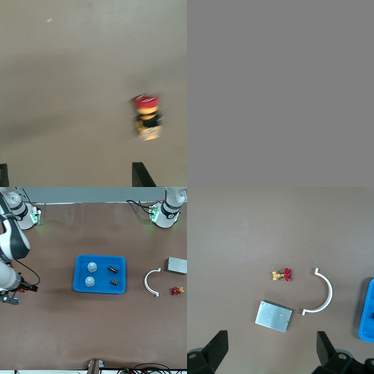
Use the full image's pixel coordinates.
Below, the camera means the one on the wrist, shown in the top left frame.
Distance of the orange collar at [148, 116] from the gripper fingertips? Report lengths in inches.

roughly 9.6 inches

